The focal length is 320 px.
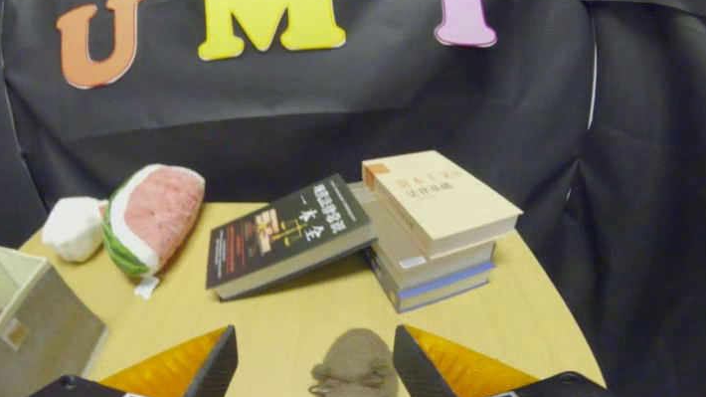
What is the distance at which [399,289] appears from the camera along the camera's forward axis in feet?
1.327

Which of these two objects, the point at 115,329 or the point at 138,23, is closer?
the point at 115,329

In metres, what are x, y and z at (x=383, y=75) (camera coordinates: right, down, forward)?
(0.076, -0.329, 0.698)

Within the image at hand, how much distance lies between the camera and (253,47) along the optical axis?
642mm

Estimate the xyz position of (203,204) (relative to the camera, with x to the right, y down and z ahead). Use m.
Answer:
(-0.361, 0.018, 0.718)

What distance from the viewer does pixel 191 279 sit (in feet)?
1.587

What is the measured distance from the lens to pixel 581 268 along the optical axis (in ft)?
2.468

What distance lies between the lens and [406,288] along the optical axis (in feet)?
1.339

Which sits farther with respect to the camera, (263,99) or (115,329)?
(263,99)

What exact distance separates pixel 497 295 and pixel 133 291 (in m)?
0.594

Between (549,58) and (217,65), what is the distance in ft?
2.896

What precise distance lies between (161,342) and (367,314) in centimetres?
29.6

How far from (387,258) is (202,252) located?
359 millimetres

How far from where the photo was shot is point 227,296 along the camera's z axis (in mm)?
431

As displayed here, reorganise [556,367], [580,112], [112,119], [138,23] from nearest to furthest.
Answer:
[556,367] → [138,23] → [112,119] → [580,112]

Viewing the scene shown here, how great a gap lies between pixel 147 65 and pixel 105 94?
0.543 ft

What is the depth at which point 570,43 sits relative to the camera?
65.3cm

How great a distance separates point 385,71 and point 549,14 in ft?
1.816

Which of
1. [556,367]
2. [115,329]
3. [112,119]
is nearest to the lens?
[556,367]

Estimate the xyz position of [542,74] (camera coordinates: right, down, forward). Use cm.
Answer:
(53.7, -38.6, 70.9)

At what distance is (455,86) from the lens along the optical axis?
2.375 ft

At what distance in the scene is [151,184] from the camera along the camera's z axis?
511 mm

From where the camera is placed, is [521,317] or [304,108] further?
[304,108]
